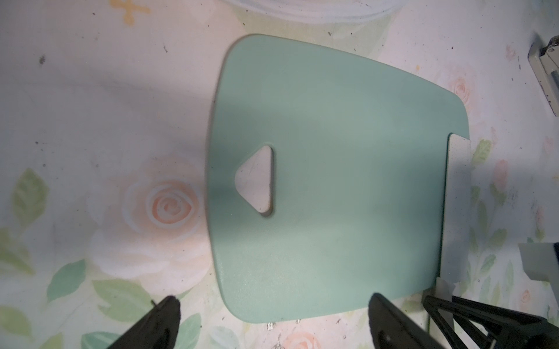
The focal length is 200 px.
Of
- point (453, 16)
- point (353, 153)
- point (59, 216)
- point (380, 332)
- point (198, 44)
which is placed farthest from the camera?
point (453, 16)

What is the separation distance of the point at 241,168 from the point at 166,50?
0.095m

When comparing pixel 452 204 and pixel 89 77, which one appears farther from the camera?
pixel 452 204

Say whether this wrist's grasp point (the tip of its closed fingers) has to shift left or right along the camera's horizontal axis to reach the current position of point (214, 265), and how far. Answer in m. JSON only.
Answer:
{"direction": "left", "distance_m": 0.048}

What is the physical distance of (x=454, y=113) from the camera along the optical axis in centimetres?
26.1

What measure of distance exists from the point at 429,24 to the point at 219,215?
0.323 meters

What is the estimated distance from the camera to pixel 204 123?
0.151 m

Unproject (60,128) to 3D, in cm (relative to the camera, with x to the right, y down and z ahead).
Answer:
(-13.4, -3.2, 12.2)

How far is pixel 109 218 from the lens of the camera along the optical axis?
5.21 inches

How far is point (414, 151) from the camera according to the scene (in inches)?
9.18

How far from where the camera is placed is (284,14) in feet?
0.565

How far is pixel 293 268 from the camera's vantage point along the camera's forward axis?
0.180 metres

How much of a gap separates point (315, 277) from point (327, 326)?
5.3 centimetres

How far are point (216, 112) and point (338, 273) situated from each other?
0.181 m

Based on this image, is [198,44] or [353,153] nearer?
[198,44]

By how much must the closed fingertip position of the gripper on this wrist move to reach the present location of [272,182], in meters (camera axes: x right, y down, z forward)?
(-0.003, -0.050, 0.076)

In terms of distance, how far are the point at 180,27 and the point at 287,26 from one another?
88mm

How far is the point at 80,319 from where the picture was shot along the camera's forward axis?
0.128 m

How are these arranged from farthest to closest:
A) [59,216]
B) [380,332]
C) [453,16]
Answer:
[453,16] → [59,216] → [380,332]

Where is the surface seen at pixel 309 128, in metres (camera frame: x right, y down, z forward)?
(0.032, -0.047, 0.182)

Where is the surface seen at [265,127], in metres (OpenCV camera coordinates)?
(-0.008, -0.044, 0.168)

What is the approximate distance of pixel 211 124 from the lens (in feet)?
0.503

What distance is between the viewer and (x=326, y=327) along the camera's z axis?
197 mm

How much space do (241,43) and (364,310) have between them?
274 millimetres

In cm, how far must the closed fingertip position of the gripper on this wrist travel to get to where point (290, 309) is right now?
10.5

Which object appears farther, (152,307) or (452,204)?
(452,204)

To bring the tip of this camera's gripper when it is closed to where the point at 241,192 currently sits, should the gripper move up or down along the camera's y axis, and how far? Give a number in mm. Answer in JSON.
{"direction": "up", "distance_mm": 42}
